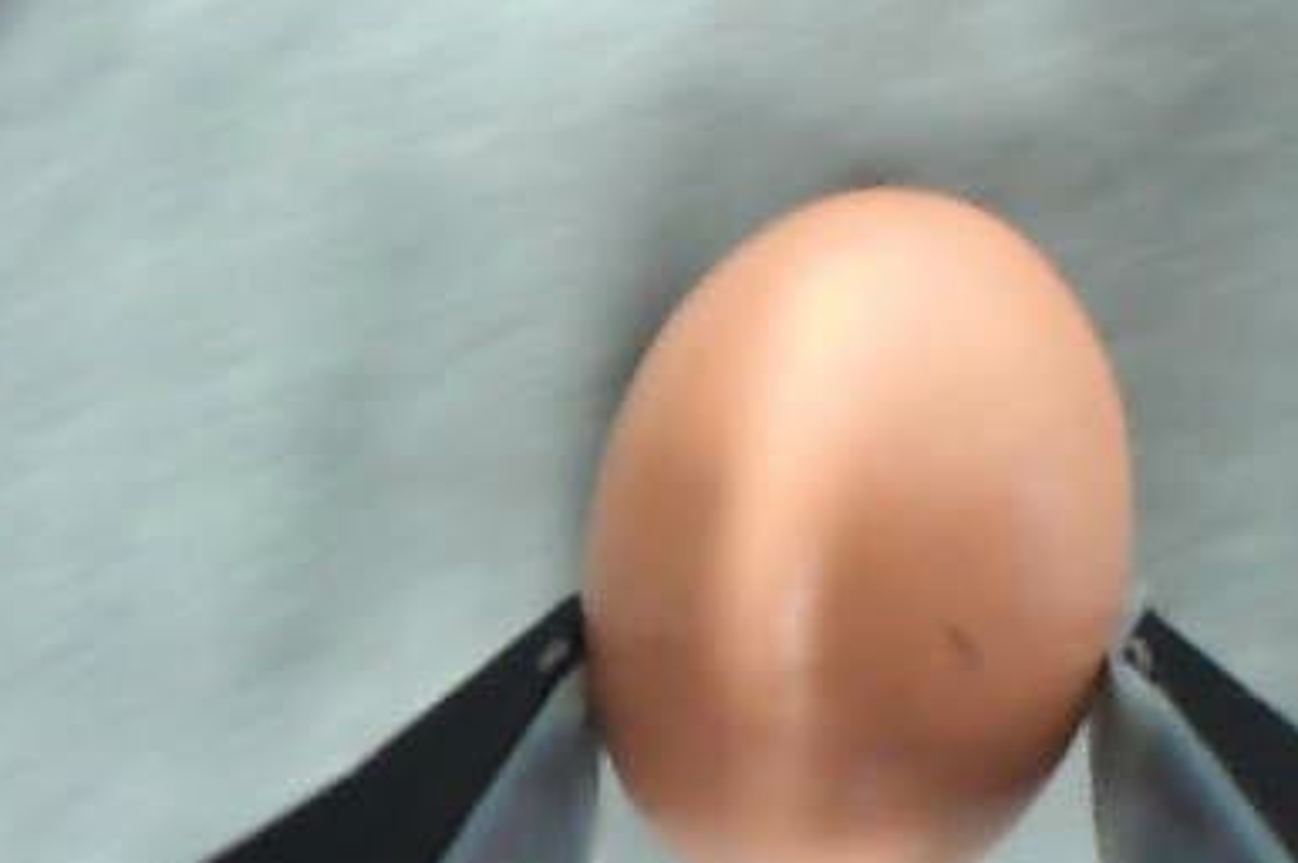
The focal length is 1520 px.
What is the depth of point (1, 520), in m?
0.151
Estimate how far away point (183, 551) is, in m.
0.151
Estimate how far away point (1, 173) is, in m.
0.152
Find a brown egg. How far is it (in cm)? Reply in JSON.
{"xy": [858, 591], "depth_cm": 10.3}
